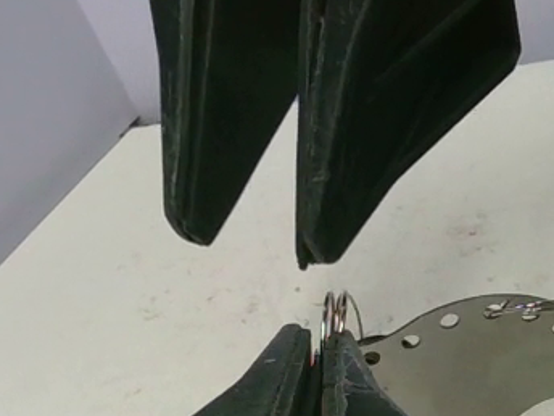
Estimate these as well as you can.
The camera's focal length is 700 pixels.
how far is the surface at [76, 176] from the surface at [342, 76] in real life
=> 78.6cm
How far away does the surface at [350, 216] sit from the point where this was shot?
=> 14.9cm
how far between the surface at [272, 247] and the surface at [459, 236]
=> 15.6cm
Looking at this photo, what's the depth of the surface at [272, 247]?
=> 56.8cm
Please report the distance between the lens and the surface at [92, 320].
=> 57.8cm
